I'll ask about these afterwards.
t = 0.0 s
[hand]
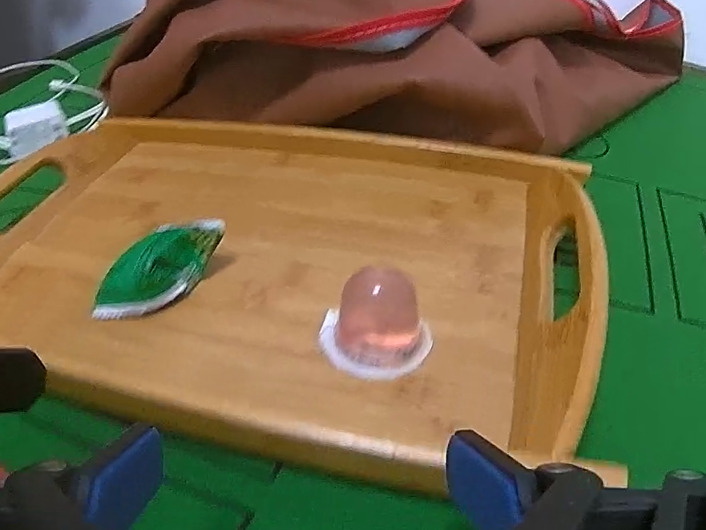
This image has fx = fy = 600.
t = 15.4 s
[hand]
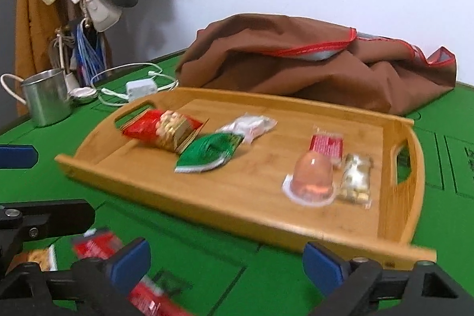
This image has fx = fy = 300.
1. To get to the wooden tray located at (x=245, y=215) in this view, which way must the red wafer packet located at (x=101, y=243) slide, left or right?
Right.
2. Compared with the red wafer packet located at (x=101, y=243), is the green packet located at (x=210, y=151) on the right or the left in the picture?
Right.
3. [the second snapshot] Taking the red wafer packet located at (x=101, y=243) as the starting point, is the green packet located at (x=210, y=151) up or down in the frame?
Up.
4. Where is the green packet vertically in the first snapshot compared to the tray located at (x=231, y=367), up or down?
Up.
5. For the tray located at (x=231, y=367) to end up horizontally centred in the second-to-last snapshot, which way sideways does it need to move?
Right.
